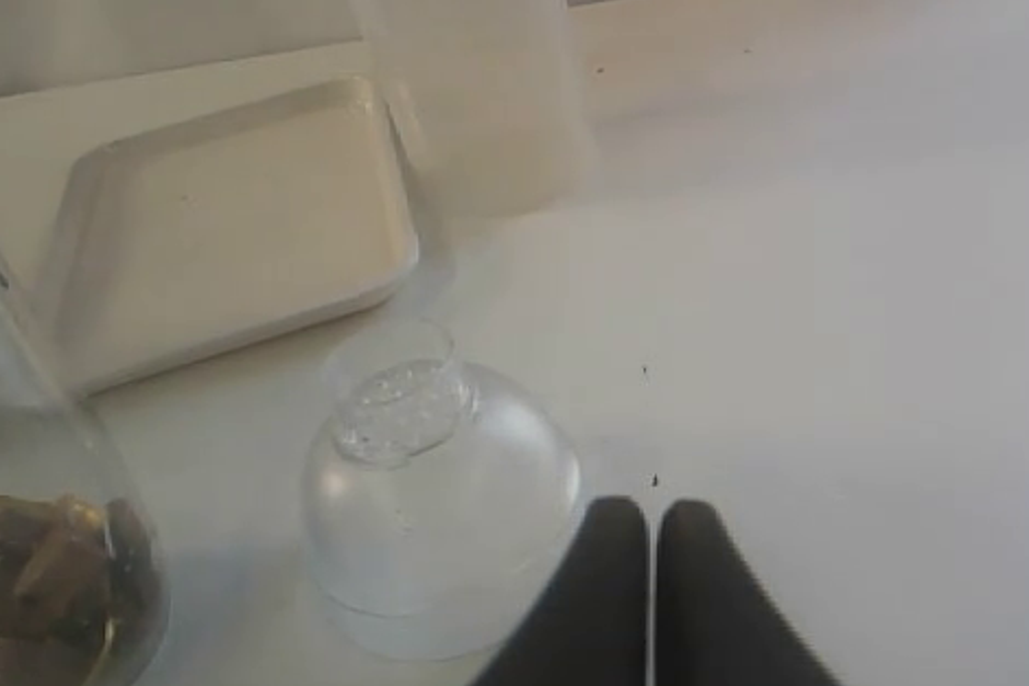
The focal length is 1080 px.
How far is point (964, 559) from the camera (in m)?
0.314
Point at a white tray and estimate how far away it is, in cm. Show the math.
Position in the image: (248, 224)
Endpoints: (35, 285), (401, 181)
Apparent size = √((401 - 35)² + (285 - 181)²) = 380 px
Physical size ≈ 17.9 cm
Depth = focal length × physical size / apparent size = 1080 × 17.9 / 380 = 50.9 cm
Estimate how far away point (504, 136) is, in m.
0.489
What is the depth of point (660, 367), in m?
0.406
